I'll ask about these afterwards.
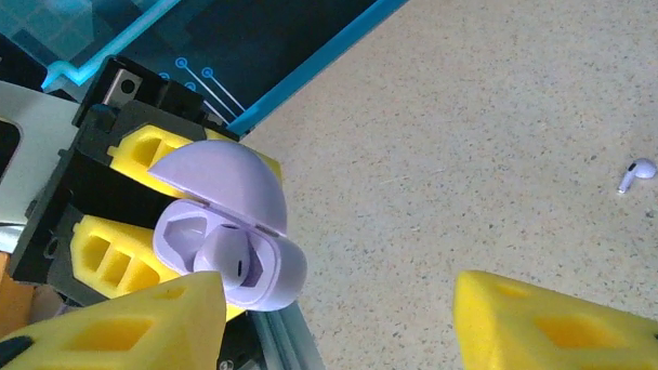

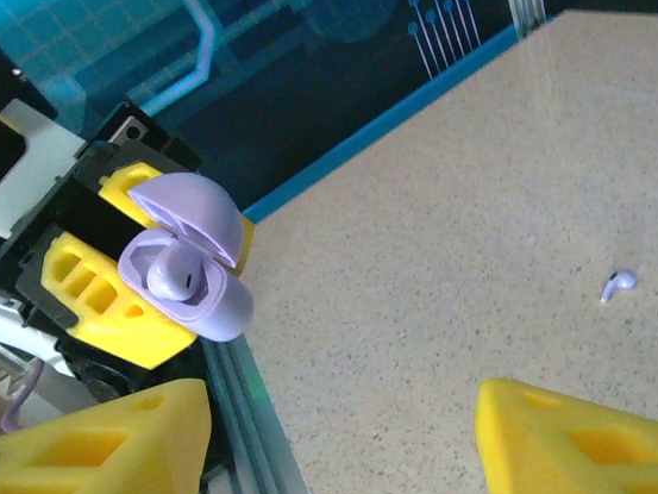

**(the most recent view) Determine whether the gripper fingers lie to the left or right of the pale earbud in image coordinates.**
right

